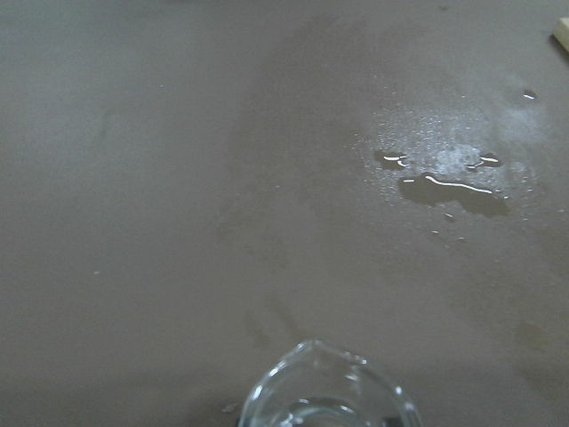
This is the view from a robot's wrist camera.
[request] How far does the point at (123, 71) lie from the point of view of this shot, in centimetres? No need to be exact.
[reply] 36 centimetres.
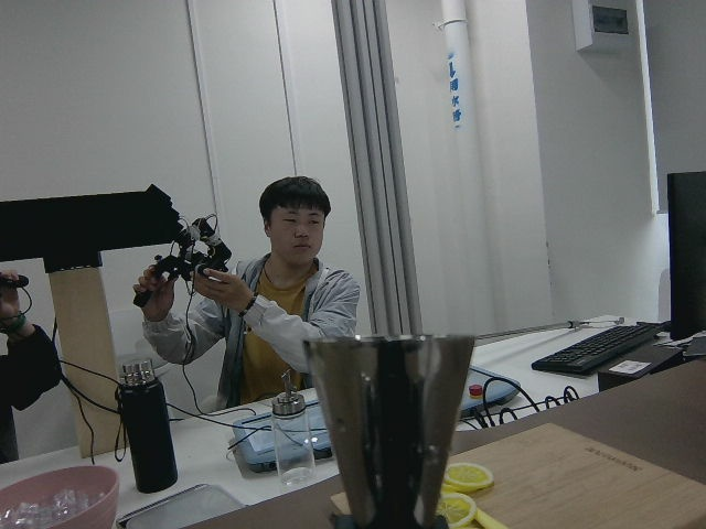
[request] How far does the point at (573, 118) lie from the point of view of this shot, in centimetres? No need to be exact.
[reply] 241 centimetres.
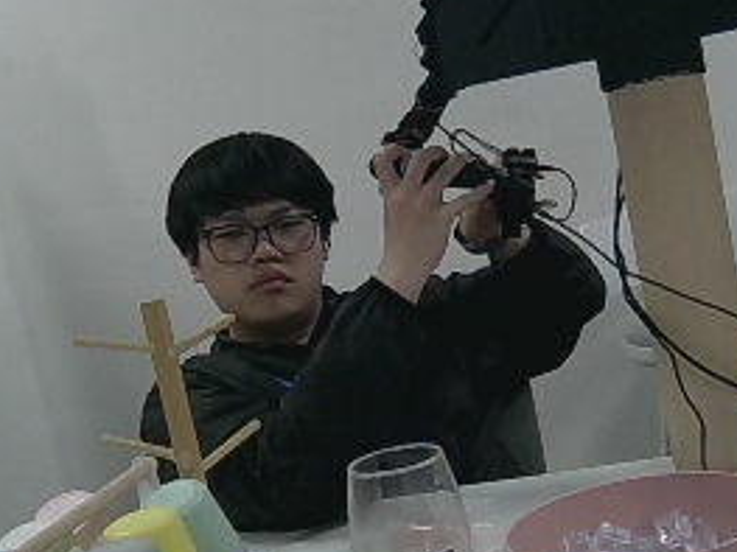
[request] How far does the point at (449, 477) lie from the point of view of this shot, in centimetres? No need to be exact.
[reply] 82 centimetres.
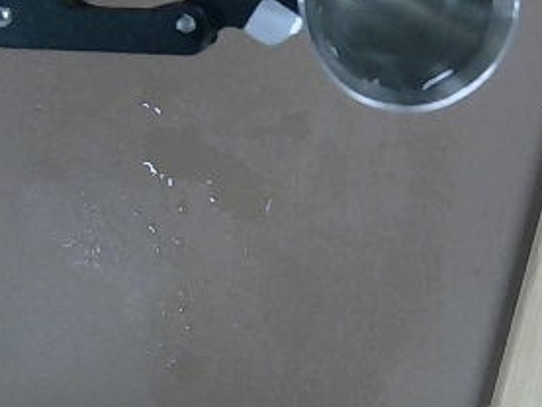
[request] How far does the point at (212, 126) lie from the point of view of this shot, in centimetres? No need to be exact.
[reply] 47 centimetres.
